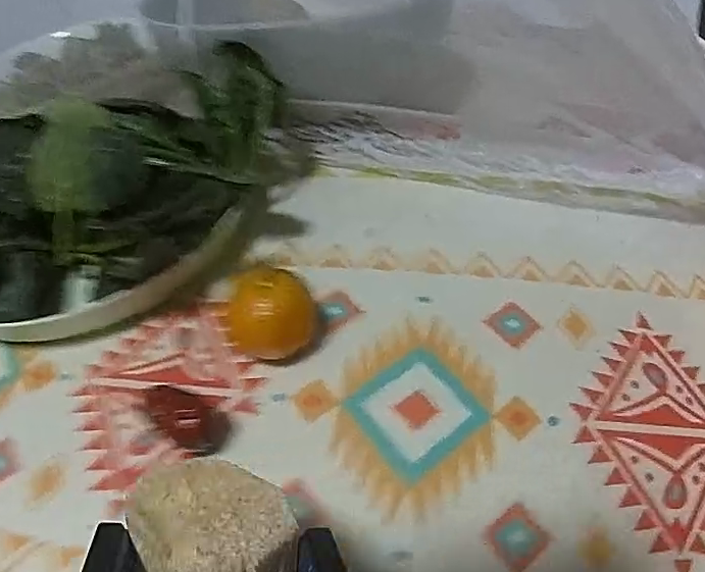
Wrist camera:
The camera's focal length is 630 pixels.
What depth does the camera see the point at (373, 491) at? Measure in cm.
about 18.9 cm
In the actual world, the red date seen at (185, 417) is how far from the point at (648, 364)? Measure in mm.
about 174 mm
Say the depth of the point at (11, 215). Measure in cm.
about 23.1 cm
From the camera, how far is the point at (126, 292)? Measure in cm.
about 23.4 cm
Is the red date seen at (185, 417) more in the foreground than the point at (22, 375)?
yes
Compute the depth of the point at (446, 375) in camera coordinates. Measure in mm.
about 224 mm
